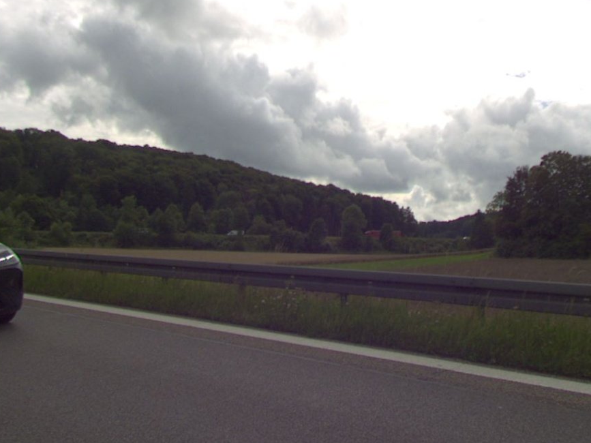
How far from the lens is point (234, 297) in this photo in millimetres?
9994

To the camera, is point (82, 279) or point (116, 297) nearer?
point (116, 297)

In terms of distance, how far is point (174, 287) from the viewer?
35.5 feet

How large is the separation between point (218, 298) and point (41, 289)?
14.8ft

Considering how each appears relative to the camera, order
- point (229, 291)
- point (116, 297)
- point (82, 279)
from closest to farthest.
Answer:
point (229, 291) < point (116, 297) < point (82, 279)

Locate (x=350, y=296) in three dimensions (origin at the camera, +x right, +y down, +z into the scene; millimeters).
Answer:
(706, 929, 8687)

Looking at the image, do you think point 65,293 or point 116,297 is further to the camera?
point 65,293

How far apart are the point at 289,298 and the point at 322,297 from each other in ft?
2.34

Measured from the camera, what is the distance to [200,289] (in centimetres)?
1083

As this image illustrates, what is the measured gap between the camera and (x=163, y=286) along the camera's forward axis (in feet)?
36.8

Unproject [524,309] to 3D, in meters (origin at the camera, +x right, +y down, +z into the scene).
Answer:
(2.29, 0.85, 6.71)

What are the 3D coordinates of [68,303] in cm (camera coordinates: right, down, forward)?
(-374, 131, 1152)

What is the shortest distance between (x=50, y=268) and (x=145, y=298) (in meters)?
3.51

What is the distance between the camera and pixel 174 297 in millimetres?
10282

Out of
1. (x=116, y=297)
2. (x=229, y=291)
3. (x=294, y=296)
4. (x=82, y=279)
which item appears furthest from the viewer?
(x=82, y=279)

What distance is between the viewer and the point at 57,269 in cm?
1366

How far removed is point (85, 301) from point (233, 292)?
3.05 meters

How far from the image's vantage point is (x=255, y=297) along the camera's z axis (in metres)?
9.75

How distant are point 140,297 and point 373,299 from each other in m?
4.16

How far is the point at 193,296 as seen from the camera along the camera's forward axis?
10149 millimetres

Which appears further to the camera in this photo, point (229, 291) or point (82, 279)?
point (82, 279)

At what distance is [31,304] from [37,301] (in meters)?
0.24

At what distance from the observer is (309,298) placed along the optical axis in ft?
30.4
